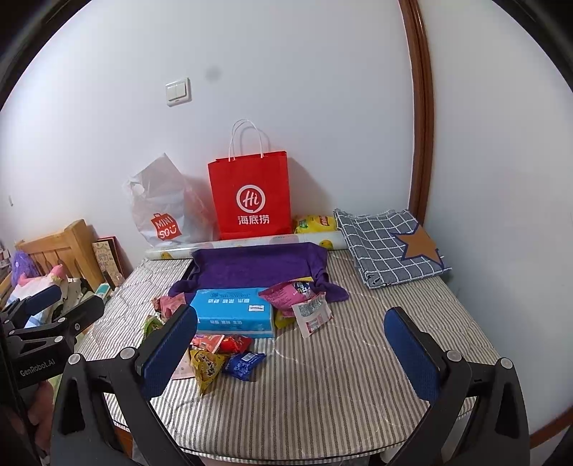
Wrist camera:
- The surface at (317, 239) — depth in cm? Leave out the unit.
= 62.6
- I'm checking: the surface at (237, 127) further than 50 cm from the camera? Return a boolean.
= true
- Tell me the distance from the viewpoint to the surface at (419, 345). I need it in cm. Leave out the unit.
= 7.1
- What's the z-distance of the surface at (368, 176) from the camera in cm? Leave out the unit.
= 69.9
